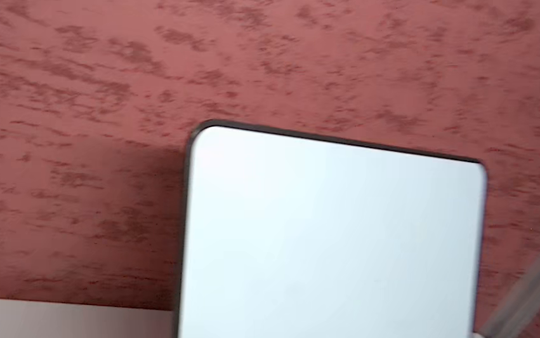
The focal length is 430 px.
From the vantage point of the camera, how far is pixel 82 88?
1.377 ft

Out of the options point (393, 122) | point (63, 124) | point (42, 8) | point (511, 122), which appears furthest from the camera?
point (511, 122)

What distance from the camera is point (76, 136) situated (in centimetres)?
43.9

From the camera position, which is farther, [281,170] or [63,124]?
[63,124]

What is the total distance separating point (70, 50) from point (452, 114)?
49.3 centimetres

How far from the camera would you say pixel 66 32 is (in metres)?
0.388

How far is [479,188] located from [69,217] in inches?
19.33

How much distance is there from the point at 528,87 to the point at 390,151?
0.309 metres

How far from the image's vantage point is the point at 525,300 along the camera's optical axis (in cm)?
93.1

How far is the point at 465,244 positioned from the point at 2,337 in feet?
1.806

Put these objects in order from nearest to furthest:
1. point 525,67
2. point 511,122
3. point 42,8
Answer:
1. point 42,8
2. point 525,67
3. point 511,122

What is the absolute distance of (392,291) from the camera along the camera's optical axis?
1.597 feet

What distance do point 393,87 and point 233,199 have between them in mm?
317

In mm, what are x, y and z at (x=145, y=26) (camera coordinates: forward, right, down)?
(420, -126, -135)

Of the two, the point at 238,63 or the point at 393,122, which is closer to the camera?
the point at 238,63

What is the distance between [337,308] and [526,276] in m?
0.636

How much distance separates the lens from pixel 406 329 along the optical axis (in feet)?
1.655

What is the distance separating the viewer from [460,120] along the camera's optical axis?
2.159 feet

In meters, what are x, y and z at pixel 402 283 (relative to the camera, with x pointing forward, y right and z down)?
(0.497, 0.131, 0.114)

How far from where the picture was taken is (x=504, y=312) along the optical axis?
95.1 cm

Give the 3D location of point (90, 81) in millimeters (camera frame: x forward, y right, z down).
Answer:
(419, -187, -87)

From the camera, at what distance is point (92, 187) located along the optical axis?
1.557 ft

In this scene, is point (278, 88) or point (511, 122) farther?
point (511, 122)
